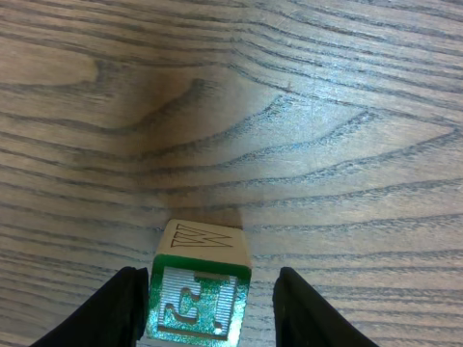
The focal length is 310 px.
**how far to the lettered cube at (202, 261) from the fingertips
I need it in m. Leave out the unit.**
0.007

